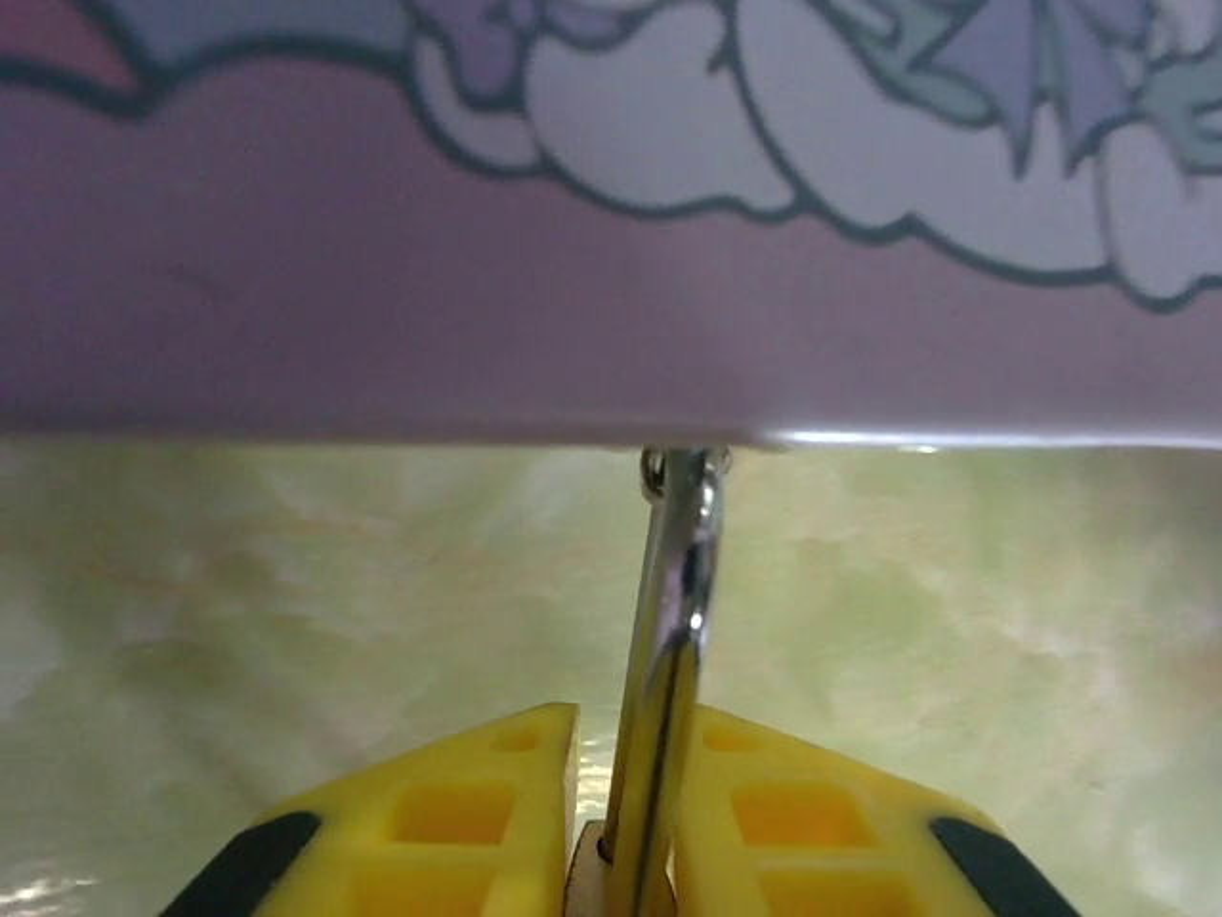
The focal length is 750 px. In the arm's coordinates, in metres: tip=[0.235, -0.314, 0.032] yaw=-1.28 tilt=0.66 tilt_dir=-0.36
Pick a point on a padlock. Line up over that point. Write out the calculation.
Padlock: at (673, 612)
Going straight down, the gripper lands at: (569, 657)
Offset right in the image ≈ -0.009 m, after correcting for the viewing angle (in raw pixels, the point is right of the landing spot)
Offset up in the image ≈ 0.016 m
Image right, in the arm's axes = (cos(yaw), sin(yaw)) = (cos(-1.28), sin(-1.28)) = (0.287, -0.958)
Image up, in the arm's axes = (-sin(yaw), cos(yaw)) = (0.958, 0.287)
Move = offset right * image right + offset up * image up = -0.009 * (0.287, -0.958) + 0.016 * (0.958, 0.287) = (0.013, 0.013) m
Target = tip + move = (0.235, -0.314) + (0.013, 0.013) = (0.248, -0.301) m
Length of the move = sqrt(0.013^2 + 0.013^2) = 0.018 m
Lined up before moving (within 0.02 m)? 0.018 < 0.02, so yes
